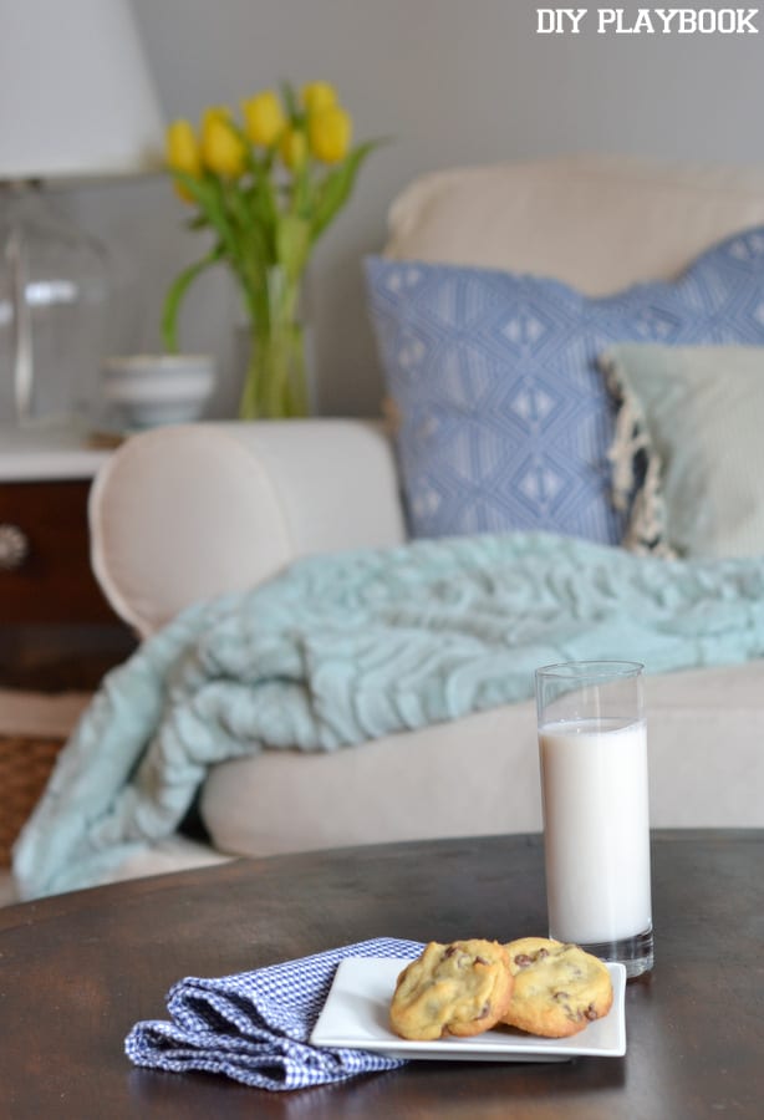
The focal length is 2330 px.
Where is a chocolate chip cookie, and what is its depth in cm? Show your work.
Location: (452, 991)
Endpoints: (390, 1019), (508, 963)
Apparent size = √((508 − 390)² + (1019 − 963)²) = 131 px
Physical size ≈ 6.4 cm
Distance from the camera = focal length × physical size ÷ apparent size = 2330 × 6.4 ÷ 131 = 113.8 cm
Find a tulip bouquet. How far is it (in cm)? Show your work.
Location: (264, 222)
Endpoints: (251, 418), (271, 90)
Apparent size = √((271 − 251)² + (418 − 90)²) = 329 px
Physical size ≈ 45.1 cm
Distance from the camera = focal length × physical size ÷ apparent size = 2330 × 45.1 ÷ 329 = 319.4 cm
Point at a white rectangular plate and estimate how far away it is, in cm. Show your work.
Location: (497, 1044)
Endpoints: (322, 1009), (624, 1042)
Apparent size = √((624 − 322)² + (1042 − 1009)²) = 304 px
Physical size ≈ 14.9 cm
Distance from the camera = focal length × physical size ÷ apparent size = 2330 × 14.9 ÷ 304 = 114.2 cm
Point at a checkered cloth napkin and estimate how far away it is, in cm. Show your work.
Location: (259, 1024)
Endpoints: (125, 1049), (421, 950)
Apparent size = √((421 − 125)² + (1049 − 950)²) = 312 px
Physical size ≈ 15.8 cm
Distance from the camera = focal length × physical size ÷ apparent size = 2330 × 15.8 ÷ 312 = 118.0 cm
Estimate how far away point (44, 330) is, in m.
3.56
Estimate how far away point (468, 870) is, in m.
1.46
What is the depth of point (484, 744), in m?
1.95
